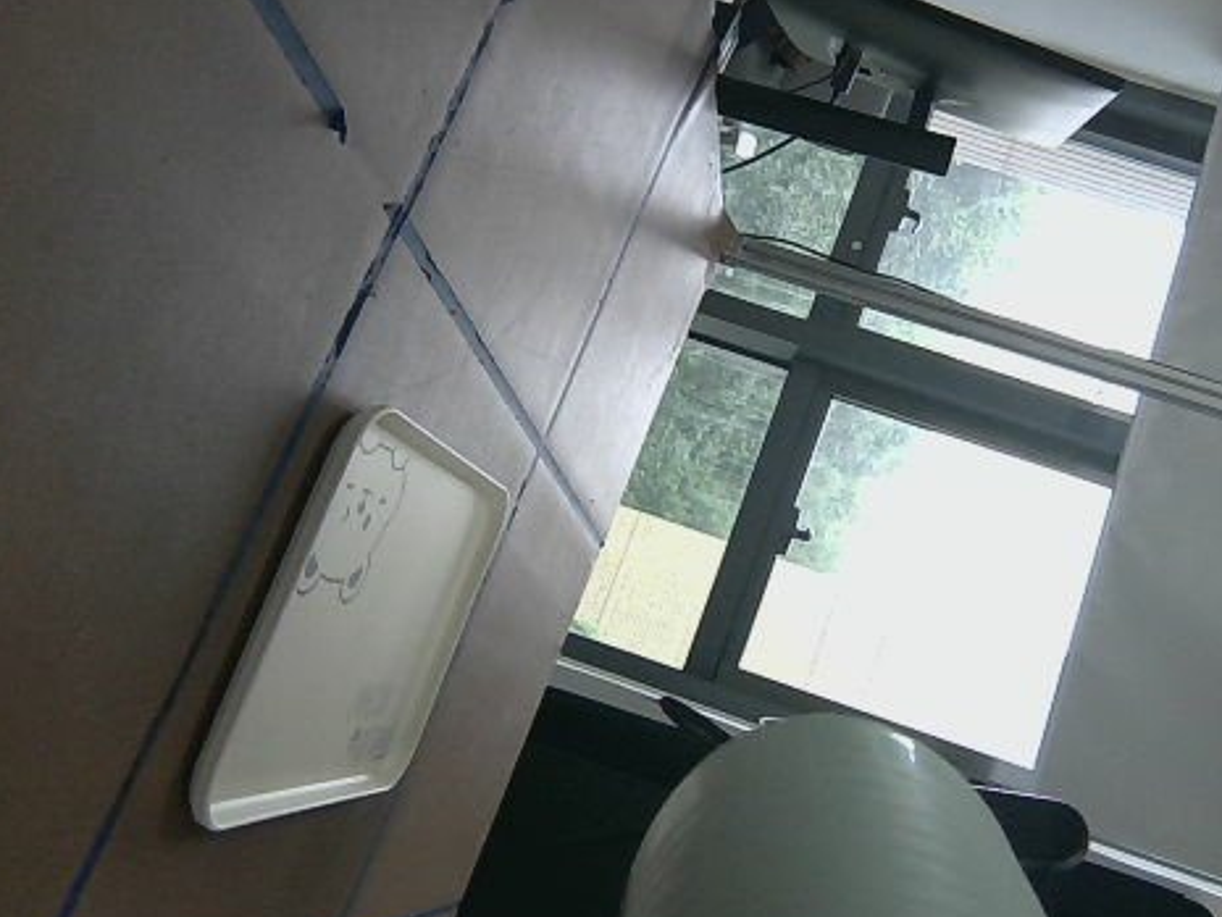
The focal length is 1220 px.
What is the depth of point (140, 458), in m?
0.45
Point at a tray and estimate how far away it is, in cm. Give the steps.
Position in the image: (342, 663)
Opposite edges: (282, 813), (437, 441)
Apparent size = √((437 − 282)² + (813 − 441)²) = 403 px
Real size ≈ 22.4 cm
Depth = focal length × real size / apparent size = 1220 × 22.4 / 403 = 67.8 cm
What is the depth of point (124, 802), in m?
0.52
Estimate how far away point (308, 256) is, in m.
0.52
